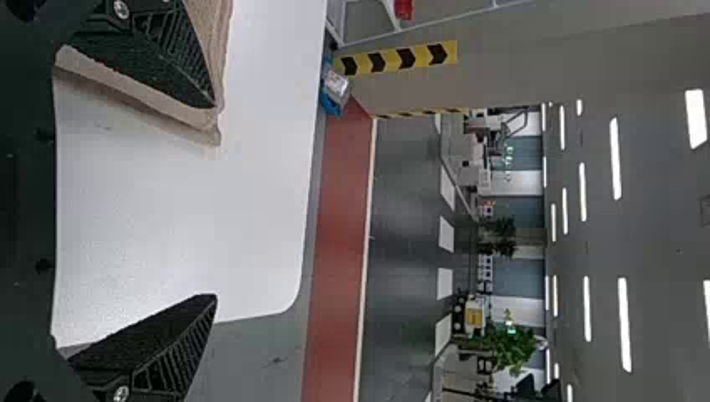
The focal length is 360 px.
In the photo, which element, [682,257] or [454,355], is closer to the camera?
[682,257]

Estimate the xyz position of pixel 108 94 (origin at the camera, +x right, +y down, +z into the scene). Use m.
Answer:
(-0.166, -0.069, 0.236)

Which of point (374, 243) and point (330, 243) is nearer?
point (330, 243)

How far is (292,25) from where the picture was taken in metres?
0.450

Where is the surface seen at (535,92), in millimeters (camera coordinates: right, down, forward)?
(1181, -721, 2447)

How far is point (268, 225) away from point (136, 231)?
159 mm

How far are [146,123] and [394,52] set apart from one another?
2158 millimetres

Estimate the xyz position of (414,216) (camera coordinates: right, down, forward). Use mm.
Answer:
(694, 225, 4695)

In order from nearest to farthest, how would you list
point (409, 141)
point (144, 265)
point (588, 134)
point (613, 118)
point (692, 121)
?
point (144, 265) → point (692, 121) → point (409, 141) → point (613, 118) → point (588, 134)

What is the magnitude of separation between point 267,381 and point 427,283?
4170mm

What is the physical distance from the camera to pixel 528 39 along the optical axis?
6.375 feet

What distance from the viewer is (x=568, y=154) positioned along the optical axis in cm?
920.7

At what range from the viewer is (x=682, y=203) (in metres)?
3.509

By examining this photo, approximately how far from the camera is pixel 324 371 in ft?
7.518

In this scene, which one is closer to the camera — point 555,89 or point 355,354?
point 555,89

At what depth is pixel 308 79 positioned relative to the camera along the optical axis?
48.9 cm

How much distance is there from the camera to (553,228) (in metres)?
11.612

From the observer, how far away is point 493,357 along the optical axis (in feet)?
24.865

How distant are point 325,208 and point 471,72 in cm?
124.8

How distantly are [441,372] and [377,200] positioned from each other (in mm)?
3961

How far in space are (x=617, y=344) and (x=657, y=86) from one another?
4673 mm

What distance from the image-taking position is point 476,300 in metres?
8.126

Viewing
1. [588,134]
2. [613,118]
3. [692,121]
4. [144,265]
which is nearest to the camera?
[144,265]
